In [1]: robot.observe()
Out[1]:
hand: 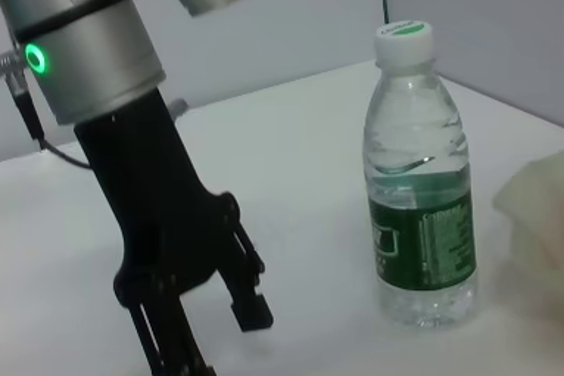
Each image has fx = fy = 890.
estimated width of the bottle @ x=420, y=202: 58 mm
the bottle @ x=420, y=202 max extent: 178 mm
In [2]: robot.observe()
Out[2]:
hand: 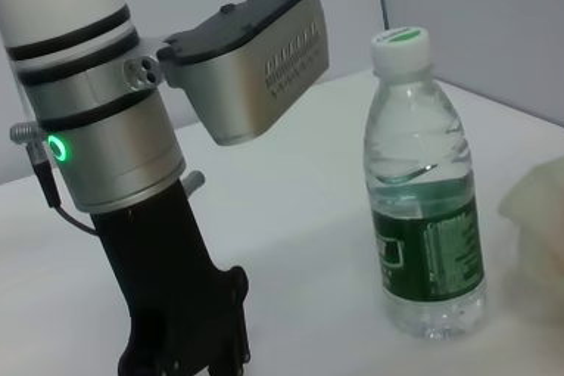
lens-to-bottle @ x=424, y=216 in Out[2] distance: 482 mm
